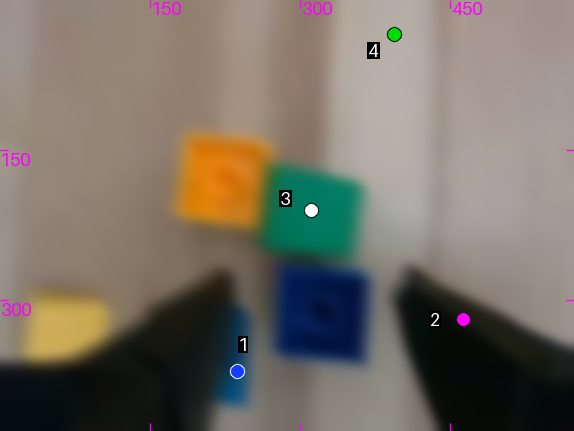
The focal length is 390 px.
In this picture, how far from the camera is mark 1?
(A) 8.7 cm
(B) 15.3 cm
B
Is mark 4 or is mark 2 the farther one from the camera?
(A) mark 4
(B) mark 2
A
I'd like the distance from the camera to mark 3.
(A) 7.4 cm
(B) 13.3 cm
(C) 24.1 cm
B
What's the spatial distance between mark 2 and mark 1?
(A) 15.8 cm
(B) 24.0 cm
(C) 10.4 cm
C
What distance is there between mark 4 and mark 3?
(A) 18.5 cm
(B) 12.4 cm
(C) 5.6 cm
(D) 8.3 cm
D
